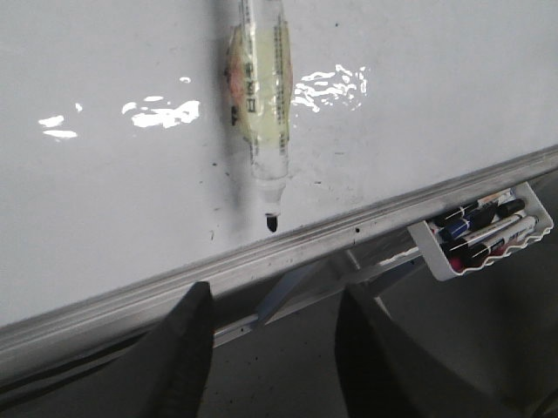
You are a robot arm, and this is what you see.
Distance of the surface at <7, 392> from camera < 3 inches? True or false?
false
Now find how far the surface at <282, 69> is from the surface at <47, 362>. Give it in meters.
0.143 meters
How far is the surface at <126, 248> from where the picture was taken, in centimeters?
18.1 centimeters
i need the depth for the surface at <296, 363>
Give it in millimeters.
1031 millimeters
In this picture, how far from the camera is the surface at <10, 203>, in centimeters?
15.6 centimeters
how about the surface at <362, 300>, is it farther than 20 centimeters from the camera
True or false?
false
